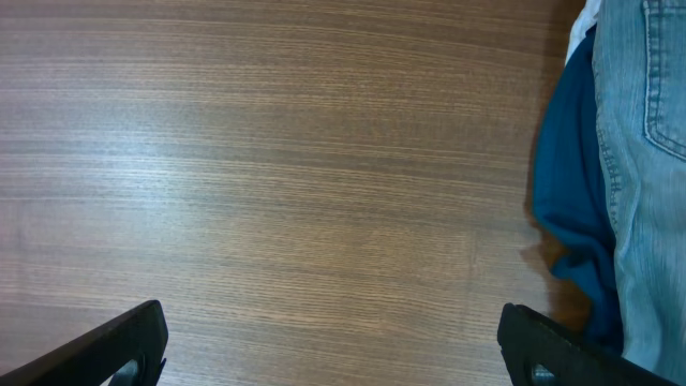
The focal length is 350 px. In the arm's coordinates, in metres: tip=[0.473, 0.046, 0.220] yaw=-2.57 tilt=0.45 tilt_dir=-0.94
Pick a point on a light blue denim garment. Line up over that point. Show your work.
Light blue denim garment: pixel (639, 52)
Spot straight below the gripper: (347, 236)
Offset right in the image ≈ 0.225 m
Offset up in the image ≈ 0.149 m
Image right, in the arm's axes = (cos(yaw), sin(yaw)) = (cos(-2.57), sin(-2.57)) = (-0.841, -0.541)
Image up, in the arm's axes = (-sin(yaw), cos(yaw)) = (0.541, -0.841)
Move = offset right · image right + offset up · image up = 0.225 · (-0.841, -0.541) + 0.149 · (0.541, -0.841) = (-0.109, -0.247) m
Target = tip + move = (0.473, 0.046) + (-0.109, -0.247) = (0.364, -0.201) m
Length of the move = √((-0.109)² + (-0.247)²) = 0.270 m
Lined up to begin with (within 0.02 m)? 0.270 ≥ 0.02, so no
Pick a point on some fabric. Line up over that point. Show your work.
Fabric: pixel (570, 210)
Spot straight below the gripper: (347, 236)
Offset right in the image ≈ 0.190 m
Offset up in the image ≈ 0.025 m
Image right, in the arm's axes = (cos(yaw), sin(yaw)) = (cos(-2.57), sin(-2.57)) = (-0.841, -0.541)
Image up, in the arm's axes = (-sin(yaw), cos(yaw)) = (0.541, -0.841)
Move = offset right · image right + offset up · image up = 0.190 · (-0.841, -0.541) + 0.025 · (0.541, -0.841) = (-0.146, -0.124) m
Target = tip + move = (0.473, 0.046) + (-0.146, -0.124) = (0.327, -0.078) m
Length of the move = √((-0.146)² + (-0.124)²) = 0.192 m
Lined up to begin with (within 0.02 m)? 0.192 ≥ 0.02, so no
